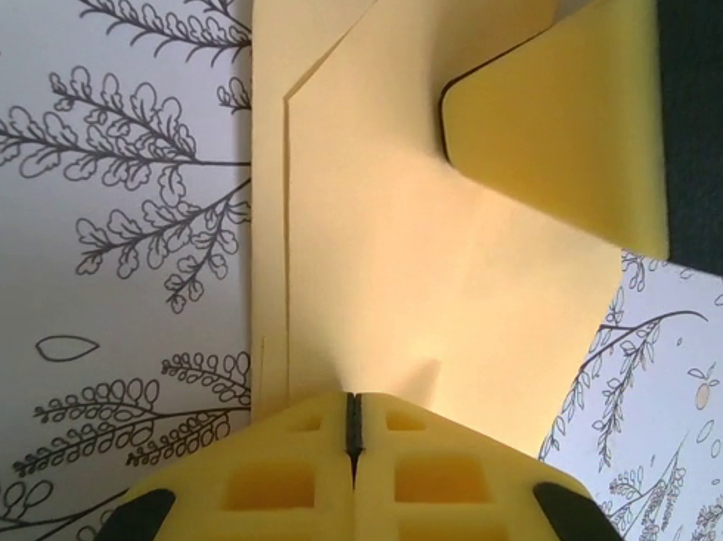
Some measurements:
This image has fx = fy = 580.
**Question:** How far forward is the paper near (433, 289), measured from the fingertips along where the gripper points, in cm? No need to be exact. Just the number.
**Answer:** 2

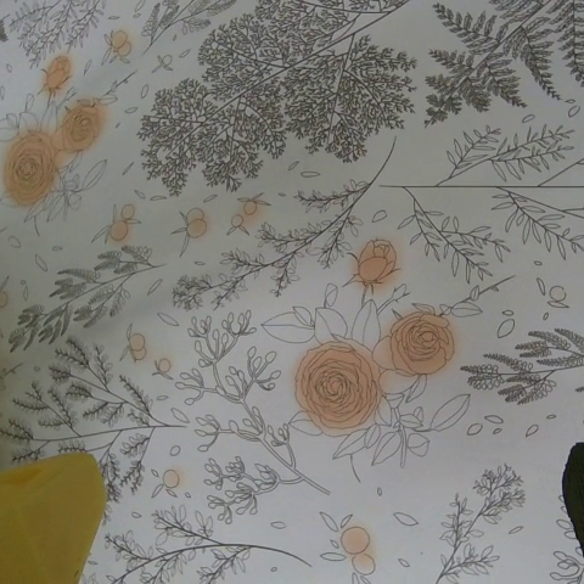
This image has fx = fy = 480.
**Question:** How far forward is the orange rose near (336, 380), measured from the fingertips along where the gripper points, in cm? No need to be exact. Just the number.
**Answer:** 10

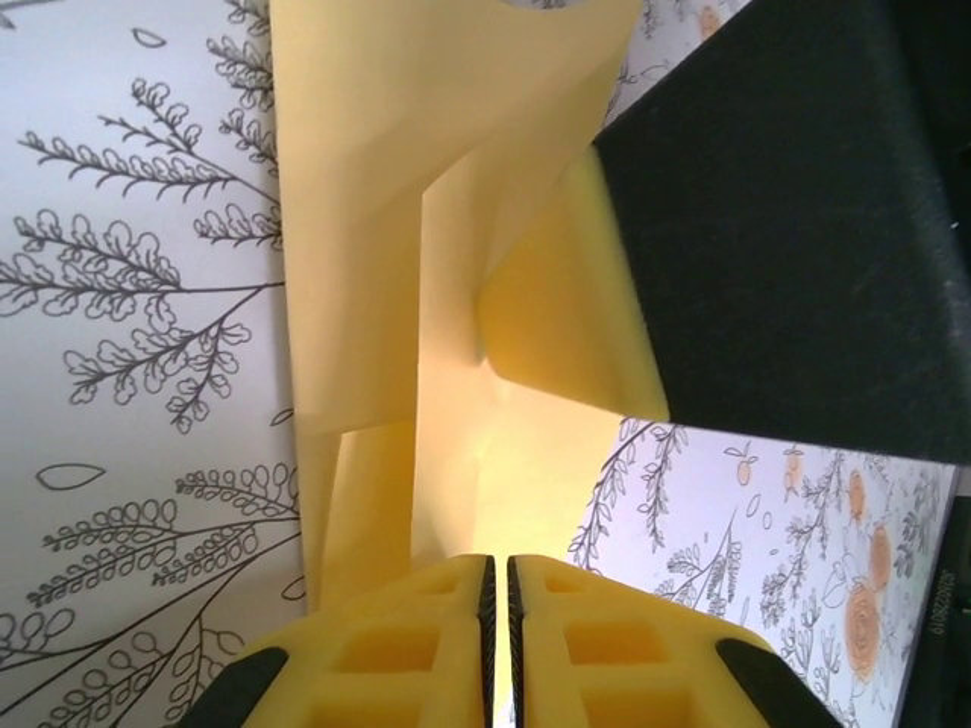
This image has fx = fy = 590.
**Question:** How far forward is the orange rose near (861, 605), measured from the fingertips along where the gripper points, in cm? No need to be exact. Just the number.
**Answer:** 11

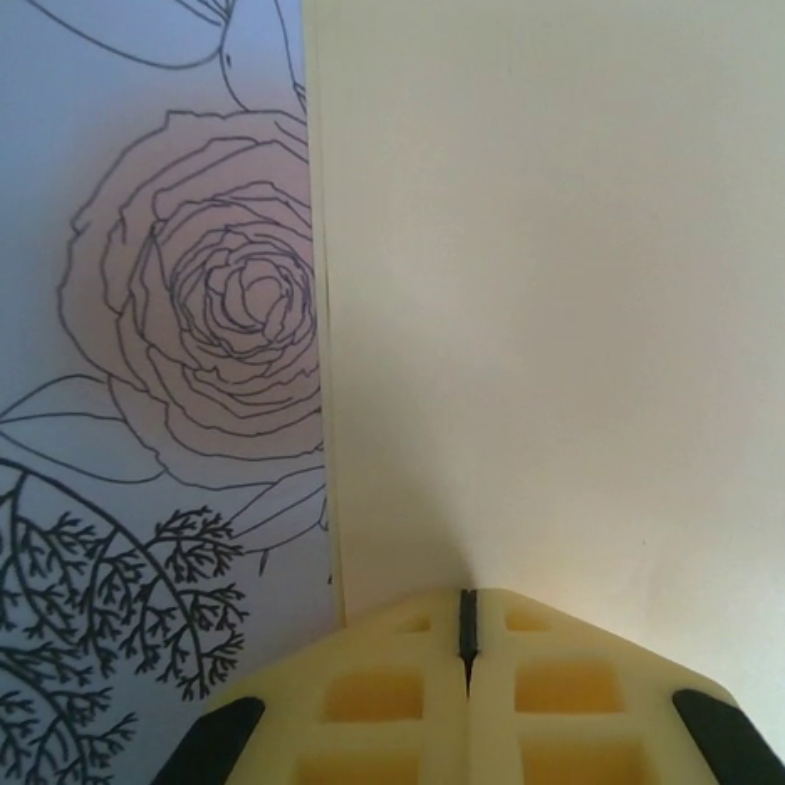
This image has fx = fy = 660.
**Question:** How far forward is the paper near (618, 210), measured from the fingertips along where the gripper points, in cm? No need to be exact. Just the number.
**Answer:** 3

